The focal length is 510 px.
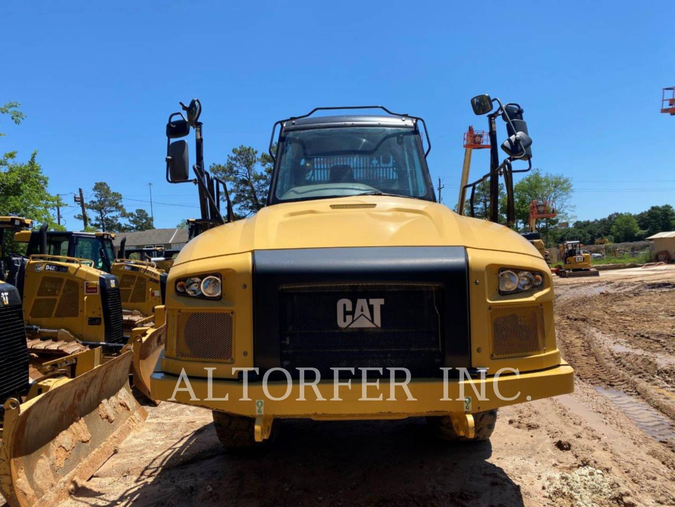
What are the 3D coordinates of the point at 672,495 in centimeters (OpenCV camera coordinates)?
(216, 156, 330)

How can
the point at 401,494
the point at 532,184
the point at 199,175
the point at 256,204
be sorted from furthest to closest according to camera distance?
the point at 532,184 → the point at 256,204 → the point at 199,175 → the point at 401,494

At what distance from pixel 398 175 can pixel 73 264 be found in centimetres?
581

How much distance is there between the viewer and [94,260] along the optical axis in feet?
35.3

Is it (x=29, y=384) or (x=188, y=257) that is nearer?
(x=188, y=257)

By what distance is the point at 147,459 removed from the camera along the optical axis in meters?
4.28

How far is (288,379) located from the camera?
273 cm

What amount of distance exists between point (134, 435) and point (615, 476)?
13.7ft

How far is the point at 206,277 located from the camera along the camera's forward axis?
284 centimetres

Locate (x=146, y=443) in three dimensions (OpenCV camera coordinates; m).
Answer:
(-1.76, 1.75, 4.73)

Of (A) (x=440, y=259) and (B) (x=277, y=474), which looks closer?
(A) (x=440, y=259)

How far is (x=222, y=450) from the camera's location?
4242 mm

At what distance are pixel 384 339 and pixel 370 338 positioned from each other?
8 centimetres

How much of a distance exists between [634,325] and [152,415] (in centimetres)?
984

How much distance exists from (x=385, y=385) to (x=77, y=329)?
6.47 m

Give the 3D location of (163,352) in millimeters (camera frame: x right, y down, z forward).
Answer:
(-1046, 594, 3086)

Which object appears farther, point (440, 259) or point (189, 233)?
point (189, 233)

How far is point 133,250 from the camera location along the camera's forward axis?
16.1 m

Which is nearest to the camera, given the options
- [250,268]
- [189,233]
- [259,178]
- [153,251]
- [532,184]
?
[250,268]

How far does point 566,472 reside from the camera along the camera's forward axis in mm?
3584

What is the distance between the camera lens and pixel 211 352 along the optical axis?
9.23 ft

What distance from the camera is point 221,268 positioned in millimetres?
2797

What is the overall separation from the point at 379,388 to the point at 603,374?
5655mm
